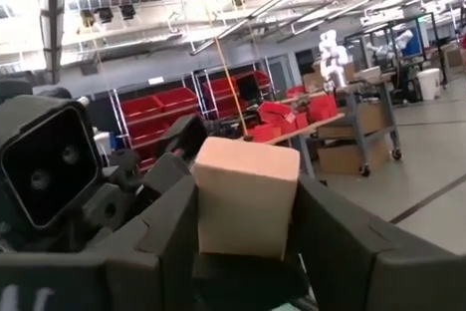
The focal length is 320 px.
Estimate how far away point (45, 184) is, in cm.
14.0
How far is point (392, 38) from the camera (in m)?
5.168
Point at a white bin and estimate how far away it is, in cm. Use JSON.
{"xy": [428, 76], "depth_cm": 537.5}
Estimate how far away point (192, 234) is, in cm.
9.0
